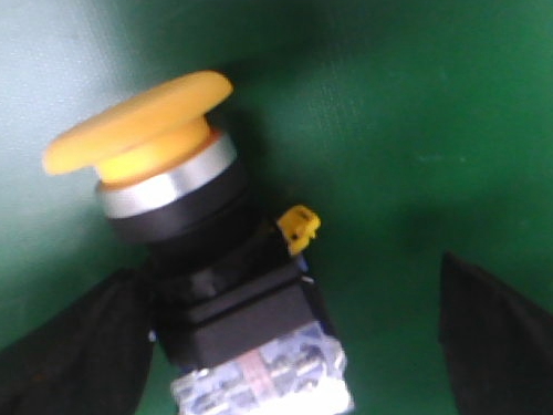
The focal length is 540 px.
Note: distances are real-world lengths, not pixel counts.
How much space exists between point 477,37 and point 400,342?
84 millimetres

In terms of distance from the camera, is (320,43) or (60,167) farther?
(320,43)

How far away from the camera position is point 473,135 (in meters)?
0.137

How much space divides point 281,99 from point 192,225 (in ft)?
0.138

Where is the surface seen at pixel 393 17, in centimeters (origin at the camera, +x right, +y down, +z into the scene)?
(2.8, -4.6, 12.7)

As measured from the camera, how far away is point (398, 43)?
0.129 metres

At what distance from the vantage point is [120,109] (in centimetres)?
10.0

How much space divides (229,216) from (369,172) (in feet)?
0.148

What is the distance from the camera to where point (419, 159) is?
138 mm

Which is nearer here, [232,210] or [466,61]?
[232,210]

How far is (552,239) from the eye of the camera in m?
0.148

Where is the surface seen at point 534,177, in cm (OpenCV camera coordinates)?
(6.8, -0.8, 14.2)

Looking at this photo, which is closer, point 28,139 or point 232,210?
point 232,210

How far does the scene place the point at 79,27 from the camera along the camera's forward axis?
12.4 centimetres

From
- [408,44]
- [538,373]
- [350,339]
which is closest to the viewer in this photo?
[538,373]

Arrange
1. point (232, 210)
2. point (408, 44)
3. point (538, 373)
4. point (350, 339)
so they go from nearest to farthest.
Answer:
point (538, 373) < point (232, 210) < point (408, 44) < point (350, 339)

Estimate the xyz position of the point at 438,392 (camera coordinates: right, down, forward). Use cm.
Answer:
(4.7, 5.4, 16.1)

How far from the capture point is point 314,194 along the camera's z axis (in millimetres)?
138

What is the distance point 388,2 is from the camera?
0.127 m

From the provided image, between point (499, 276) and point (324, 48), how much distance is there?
79 mm

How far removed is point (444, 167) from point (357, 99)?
2.9 cm

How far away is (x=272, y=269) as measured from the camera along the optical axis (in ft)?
0.353

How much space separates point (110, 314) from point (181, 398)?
26 mm
